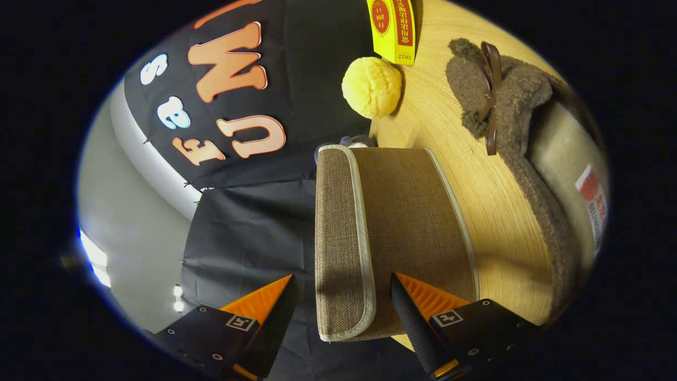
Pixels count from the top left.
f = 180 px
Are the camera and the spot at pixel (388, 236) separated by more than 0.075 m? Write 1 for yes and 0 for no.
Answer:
1
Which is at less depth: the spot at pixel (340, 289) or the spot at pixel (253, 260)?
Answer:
The spot at pixel (340, 289).
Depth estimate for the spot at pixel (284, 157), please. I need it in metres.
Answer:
~0.961 m.
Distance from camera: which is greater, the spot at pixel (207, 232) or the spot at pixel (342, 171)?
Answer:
The spot at pixel (207, 232).
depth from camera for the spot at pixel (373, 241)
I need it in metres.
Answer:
~0.174 m.
